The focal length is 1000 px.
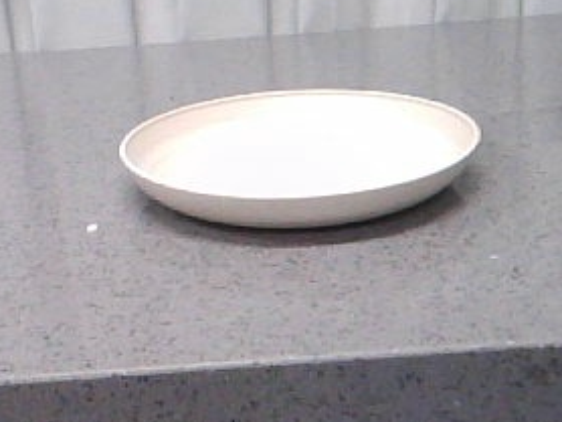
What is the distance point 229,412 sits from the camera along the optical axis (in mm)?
384

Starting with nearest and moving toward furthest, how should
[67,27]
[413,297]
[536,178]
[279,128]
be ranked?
[413,297]
[536,178]
[279,128]
[67,27]

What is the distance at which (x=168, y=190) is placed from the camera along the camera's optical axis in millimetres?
494

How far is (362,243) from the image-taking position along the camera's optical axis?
0.480 meters

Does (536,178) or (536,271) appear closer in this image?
(536,271)

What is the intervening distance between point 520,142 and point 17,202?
30.1cm

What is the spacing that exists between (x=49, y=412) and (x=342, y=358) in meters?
0.115

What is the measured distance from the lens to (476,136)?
53.6cm

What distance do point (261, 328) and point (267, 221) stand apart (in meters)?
0.087

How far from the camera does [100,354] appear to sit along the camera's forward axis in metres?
0.389

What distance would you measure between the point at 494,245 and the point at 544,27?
0.515 metres

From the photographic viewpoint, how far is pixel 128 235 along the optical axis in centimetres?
50.4

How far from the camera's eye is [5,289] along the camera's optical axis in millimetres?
450

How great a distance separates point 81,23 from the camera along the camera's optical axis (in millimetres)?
964

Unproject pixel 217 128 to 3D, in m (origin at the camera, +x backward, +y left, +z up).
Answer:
(-0.619, 0.040, 0.051)

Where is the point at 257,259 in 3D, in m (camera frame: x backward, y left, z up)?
(-0.468, 0.011, -0.023)

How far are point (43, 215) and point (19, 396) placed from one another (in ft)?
0.593

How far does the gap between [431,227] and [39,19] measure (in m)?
0.585

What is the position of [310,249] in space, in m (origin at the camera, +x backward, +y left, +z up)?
(-0.475, -0.014, -0.019)

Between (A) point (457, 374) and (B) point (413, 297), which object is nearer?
(A) point (457, 374)

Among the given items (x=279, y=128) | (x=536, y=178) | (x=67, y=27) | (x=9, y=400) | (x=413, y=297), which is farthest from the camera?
(x=67, y=27)

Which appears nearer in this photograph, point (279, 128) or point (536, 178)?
point (536, 178)

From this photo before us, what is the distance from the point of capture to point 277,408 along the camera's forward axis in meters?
0.386
